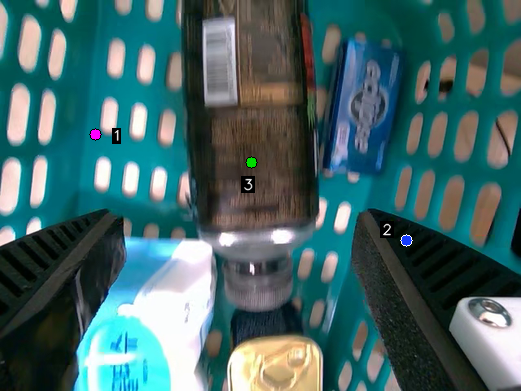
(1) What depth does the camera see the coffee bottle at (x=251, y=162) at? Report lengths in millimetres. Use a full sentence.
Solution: The image puts the coffee bottle at (x=251, y=162) at a depth of 142 millimeters.
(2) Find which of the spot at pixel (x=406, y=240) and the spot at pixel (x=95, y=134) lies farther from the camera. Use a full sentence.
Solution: From the camera's viewpoint, the farther of the spot at pixel (x=406, y=240) and the spot at pixel (x=95, y=134) is the spot at pixel (x=95, y=134).
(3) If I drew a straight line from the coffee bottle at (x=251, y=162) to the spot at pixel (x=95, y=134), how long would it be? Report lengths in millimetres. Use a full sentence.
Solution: The 3D distance between the coffee bottle at (x=251, y=162) and the spot at pixel (x=95, y=134) comes to 116 millimeters.
